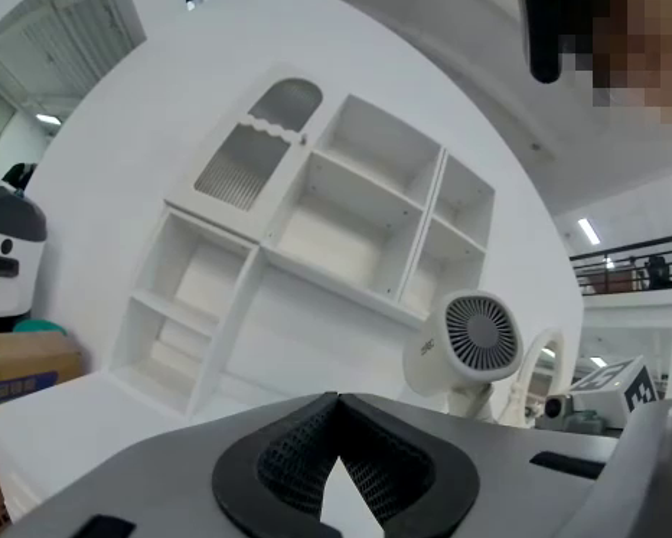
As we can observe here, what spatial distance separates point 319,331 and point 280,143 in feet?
2.036

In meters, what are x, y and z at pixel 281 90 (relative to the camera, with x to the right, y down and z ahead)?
(-0.172, -0.593, 0.605)

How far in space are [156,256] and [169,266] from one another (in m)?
0.093

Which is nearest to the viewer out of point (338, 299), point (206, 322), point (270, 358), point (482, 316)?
point (482, 316)

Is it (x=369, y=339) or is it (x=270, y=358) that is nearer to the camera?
(x=270, y=358)

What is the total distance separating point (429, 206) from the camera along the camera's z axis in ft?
2.185

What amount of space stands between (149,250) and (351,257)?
0.651 meters

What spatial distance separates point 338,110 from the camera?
0.653m

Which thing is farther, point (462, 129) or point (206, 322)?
point (462, 129)

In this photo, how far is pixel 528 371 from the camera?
0.933 metres

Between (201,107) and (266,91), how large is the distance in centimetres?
50.0

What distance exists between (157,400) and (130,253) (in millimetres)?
581

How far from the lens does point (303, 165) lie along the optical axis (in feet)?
1.912

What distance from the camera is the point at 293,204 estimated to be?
721mm

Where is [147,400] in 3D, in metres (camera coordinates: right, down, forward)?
(-0.483, 0.327, 0.391)

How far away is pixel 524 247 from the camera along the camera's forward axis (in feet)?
3.589

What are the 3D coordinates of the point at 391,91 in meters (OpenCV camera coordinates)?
(0.308, -0.990, 1.027)

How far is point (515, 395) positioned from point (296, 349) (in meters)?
1.243

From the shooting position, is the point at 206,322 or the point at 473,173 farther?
the point at 473,173

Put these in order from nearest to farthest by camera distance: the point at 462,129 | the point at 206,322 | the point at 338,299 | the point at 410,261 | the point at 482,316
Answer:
the point at 482,316 → the point at 206,322 → the point at 410,261 → the point at 338,299 → the point at 462,129

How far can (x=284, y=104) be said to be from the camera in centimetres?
59.8

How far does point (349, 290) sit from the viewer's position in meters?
0.617

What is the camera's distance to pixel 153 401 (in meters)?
0.399
